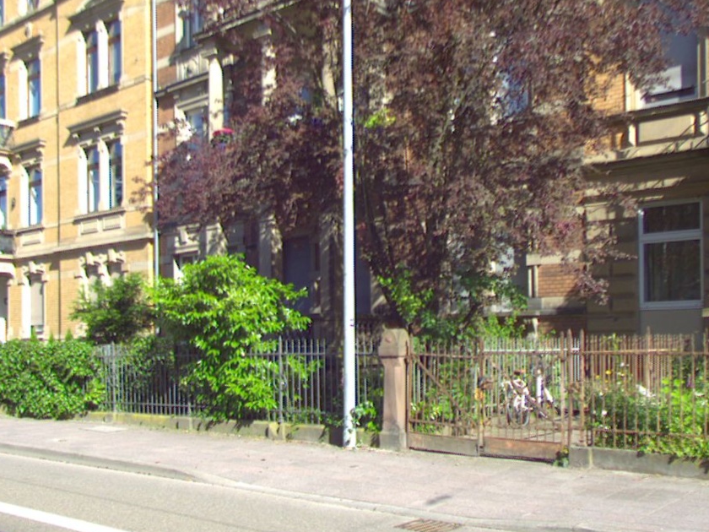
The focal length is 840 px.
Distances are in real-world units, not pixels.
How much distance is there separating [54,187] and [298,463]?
65.7ft

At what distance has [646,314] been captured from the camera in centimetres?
1529

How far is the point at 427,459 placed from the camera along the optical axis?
9.99 meters

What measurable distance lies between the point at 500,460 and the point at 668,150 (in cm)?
750

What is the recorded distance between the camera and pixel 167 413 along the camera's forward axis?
14216mm

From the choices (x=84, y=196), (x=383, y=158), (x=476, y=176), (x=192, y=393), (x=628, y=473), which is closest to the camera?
(x=628, y=473)

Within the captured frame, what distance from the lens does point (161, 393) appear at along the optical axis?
1603 cm

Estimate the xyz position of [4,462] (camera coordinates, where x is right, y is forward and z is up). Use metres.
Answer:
(-4.69, 10.78, -2.54)

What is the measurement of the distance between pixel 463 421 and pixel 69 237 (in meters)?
19.2

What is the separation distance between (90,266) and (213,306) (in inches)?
564

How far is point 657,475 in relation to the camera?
8671 mm

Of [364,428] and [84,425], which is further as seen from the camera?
[84,425]

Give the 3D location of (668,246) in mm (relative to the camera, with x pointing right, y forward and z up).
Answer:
(5608, 15752, 320)

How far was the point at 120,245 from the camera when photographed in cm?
2456

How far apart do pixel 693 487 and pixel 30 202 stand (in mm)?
25649

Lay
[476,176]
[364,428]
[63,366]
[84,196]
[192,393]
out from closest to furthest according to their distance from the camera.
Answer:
[476,176]
[364,428]
[63,366]
[192,393]
[84,196]

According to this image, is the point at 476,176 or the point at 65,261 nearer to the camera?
the point at 476,176

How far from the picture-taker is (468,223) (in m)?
12.2

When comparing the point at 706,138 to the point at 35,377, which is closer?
the point at 706,138

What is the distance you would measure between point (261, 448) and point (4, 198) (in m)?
22.7

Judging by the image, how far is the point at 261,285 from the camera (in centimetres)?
1363

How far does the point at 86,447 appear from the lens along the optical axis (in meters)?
11.6

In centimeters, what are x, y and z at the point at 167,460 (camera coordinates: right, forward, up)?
(-237, 1034, -239)
